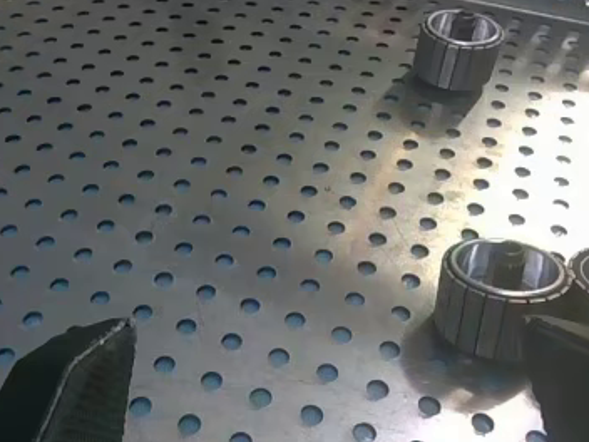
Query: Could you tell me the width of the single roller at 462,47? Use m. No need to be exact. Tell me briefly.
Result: The physical width of the single roller at 462,47 comes out to 0.04 m.
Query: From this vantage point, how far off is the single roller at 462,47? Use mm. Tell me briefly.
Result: The single roller at 462,47 is at a depth of 276 mm.
